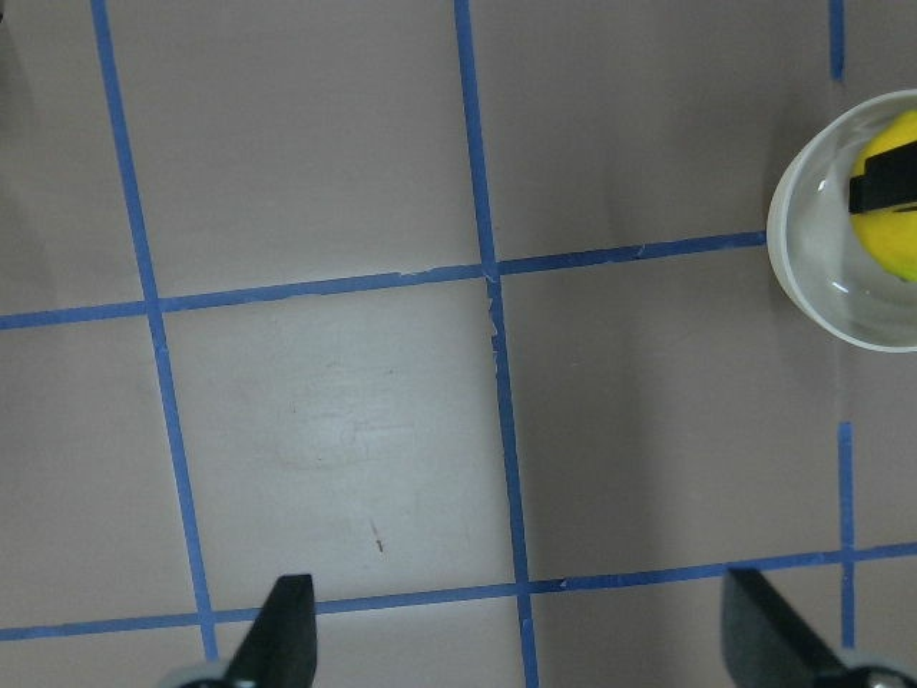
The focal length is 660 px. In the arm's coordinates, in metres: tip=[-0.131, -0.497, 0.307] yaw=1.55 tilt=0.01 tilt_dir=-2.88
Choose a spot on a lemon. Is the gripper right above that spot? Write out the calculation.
Lemon: at (886, 232)
Spot straight below the gripper: (484, 381)
Offset right in the image ≈ 0.236 m
Offset up in the image ≈ 0.094 m
Image right, in the arm's axes = (cos(yaw), sin(yaw)) = (cos(1.55), sin(1.55)) = (0.021, 1.000)
Image up, in the arm's axes = (-sin(yaw), cos(yaw)) = (-1.000, 0.021)
Move = offset right · image right + offset up · image up = 0.236 · (0.021, 1.000) + 0.094 · (-1.000, 0.021) = (-0.089, 0.238) m
Goal = tip + move = (-0.131, -0.497) + (-0.089, 0.238) = (-0.220, -0.259) m
Distance to move = √((-0.089)² + 0.238²) = 0.254 m
Lined up (within 0.02 m)? 0.254 ≥ 0.02, so no
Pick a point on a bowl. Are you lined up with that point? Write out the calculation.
Bowl: at (836, 283)
Spot straight below the gripper: (484, 381)
Offset right in the image ≈ 0.243 m
Offset up in the image ≈ 0.064 m
Image right, in the arm's axes = (cos(yaw), sin(yaw)) = (cos(1.55), sin(1.55)) = (0.021, 1.000)
Image up, in the arm's axes = (-sin(yaw), cos(yaw)) = (-1.000, 0.021)
Move = offset right · image right + offset up · image up = 0.243 · (0.021, 1.000) + 0.064 · (-1.000, 0.021) = (-0.059, 0.244) m
Goal = tip + move = (-0.131, -0.497) + (-0.059, 0.244) = (-0.190, -0.253) m
Distance to move = √((-0.059)² + 0.244²) = 0.251 m
Lined up (within 0.02 m)? 0.251 ≥ 0.02, so no
